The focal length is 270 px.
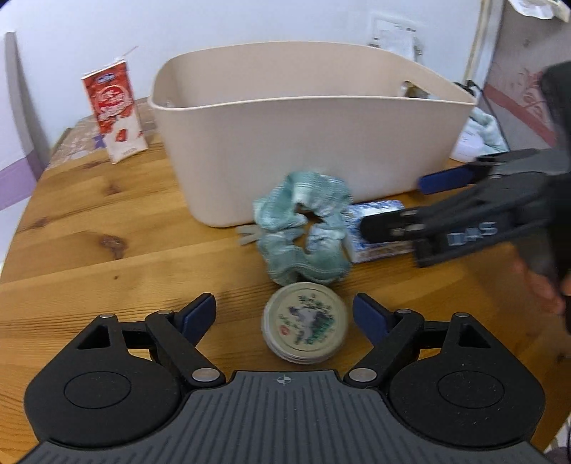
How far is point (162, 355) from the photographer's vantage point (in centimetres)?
7.3

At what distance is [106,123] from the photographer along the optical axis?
24.4 centimetres

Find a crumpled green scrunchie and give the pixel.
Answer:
(303, 239)

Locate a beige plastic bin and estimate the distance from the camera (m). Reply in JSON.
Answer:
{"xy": [314, 143], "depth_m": 0.160}

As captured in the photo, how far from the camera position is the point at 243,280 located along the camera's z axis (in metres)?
0.192

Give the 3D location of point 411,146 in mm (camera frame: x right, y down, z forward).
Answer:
(101, -71, 187)

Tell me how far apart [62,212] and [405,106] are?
1.171 feet

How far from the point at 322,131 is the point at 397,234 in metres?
0.076

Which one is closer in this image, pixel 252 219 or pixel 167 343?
pixel 167 343

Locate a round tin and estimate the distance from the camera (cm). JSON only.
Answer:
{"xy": [305, 323], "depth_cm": 15.2}

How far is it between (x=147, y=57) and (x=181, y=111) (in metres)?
0.429

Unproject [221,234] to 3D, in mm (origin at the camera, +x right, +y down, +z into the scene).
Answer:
(-52, -1, 217)

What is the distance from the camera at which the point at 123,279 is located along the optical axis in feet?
0.610

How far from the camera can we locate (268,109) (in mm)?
132

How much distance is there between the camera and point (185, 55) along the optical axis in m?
0.231

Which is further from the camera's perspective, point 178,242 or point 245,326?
point 178,242

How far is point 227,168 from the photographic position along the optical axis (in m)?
0.161

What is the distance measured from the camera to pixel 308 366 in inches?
5.95

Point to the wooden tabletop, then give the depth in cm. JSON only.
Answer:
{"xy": [107, 250], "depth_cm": 20.2}

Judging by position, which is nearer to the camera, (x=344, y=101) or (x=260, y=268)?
(x=344, y=101)

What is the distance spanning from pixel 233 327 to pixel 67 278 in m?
0.167
